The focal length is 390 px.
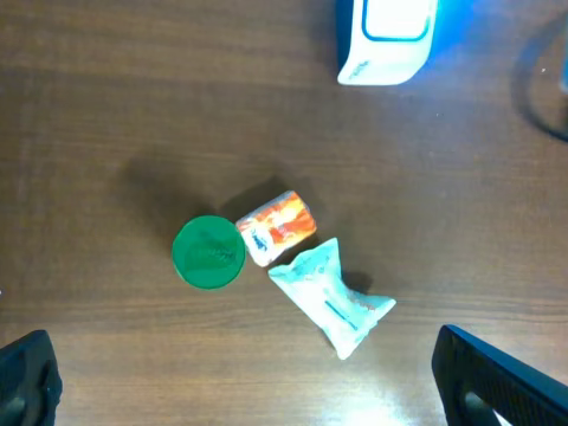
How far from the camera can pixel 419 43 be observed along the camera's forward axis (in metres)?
0.411

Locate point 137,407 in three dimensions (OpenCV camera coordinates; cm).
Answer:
(-15.6, 20.8, 39.3)

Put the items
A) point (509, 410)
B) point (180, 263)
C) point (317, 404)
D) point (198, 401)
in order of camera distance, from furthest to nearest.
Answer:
1. point (317, 404)
2. point (198, 401)
3. point (180, 263)
4. point (509, 410)

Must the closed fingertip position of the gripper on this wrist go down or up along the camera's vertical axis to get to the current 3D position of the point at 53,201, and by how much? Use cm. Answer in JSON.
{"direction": "up", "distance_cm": 4.6}

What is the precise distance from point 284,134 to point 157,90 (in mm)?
149

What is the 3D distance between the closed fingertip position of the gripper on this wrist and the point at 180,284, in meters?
0.334

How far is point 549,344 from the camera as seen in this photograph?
0.509 m

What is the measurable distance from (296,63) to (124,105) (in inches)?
7.91

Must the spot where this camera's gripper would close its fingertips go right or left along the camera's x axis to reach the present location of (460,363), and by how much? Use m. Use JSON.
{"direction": "right", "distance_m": 0.048}

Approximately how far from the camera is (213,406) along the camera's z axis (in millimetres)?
412

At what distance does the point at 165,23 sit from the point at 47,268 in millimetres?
295

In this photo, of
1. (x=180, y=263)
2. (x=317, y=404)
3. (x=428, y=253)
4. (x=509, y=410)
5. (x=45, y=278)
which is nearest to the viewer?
(x=509, y=410)

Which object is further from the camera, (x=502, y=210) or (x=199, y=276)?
(x=502, y=210)

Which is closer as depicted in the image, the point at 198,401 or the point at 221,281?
the point at 221,281

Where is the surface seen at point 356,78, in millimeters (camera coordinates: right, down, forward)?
(81, -153, 445)

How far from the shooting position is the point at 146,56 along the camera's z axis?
411 mm

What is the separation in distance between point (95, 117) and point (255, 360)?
0.317m

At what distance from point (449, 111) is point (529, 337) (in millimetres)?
298

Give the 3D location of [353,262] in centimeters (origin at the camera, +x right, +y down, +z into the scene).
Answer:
(7.9, 5.7, 45.5)

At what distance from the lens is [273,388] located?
0.428 meters

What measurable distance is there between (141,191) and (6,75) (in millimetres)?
186

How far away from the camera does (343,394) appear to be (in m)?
0.446

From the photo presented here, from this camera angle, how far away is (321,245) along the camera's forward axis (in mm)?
412

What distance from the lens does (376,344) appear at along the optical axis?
18.00 inches

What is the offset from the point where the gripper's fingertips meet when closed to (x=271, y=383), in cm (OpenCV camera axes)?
(-0.5, 15.7, 33.3)

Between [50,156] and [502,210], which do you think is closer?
[50,156]

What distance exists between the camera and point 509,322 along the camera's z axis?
0.498 m
